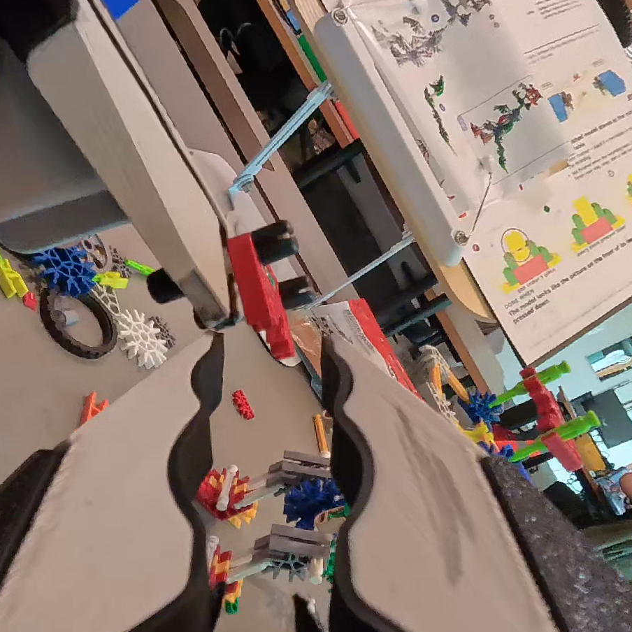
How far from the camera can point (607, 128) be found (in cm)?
57.2

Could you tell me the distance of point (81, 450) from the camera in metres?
0.09

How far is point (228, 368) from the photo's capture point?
1.355 ft

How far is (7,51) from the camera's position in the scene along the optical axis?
12.1 centimetres

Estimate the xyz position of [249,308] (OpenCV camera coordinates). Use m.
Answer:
(-0.016, 0.000, 0.135)

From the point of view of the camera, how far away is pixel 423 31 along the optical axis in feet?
1.70

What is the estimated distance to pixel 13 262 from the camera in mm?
284

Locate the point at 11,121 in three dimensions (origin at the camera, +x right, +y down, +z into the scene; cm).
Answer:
(-6.5, -4.0, 12.3)

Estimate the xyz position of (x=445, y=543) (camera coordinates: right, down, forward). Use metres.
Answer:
(0.018, 0.032, 0.076)

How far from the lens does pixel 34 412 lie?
24.2 cm

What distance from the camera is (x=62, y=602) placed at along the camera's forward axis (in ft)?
0.20

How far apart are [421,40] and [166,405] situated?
487mm

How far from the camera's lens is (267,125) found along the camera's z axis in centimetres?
244.6
